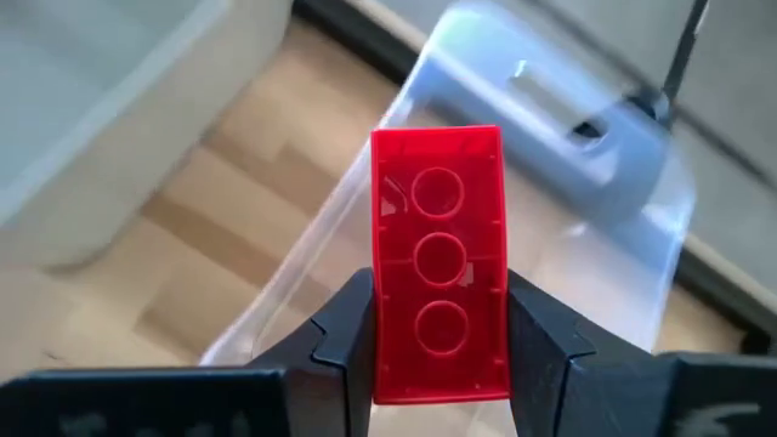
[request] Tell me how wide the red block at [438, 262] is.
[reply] About 3.1 centimeters.
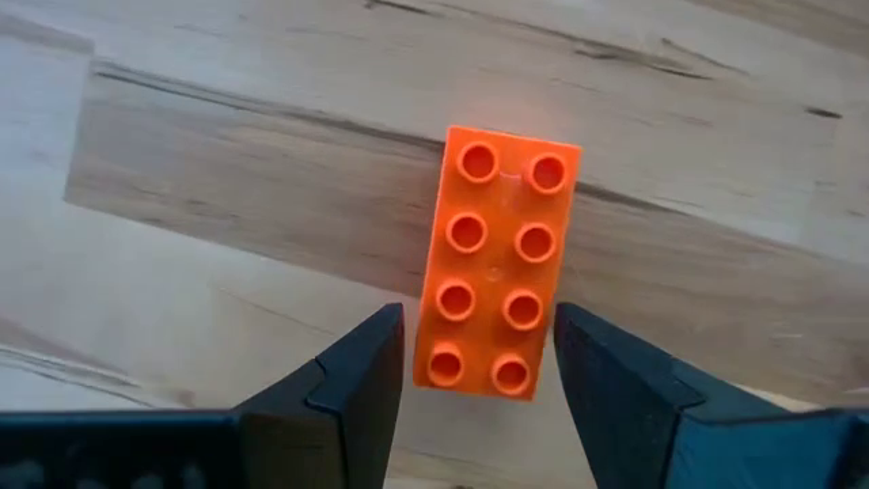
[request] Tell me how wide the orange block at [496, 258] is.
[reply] About 3.1 centimeters.
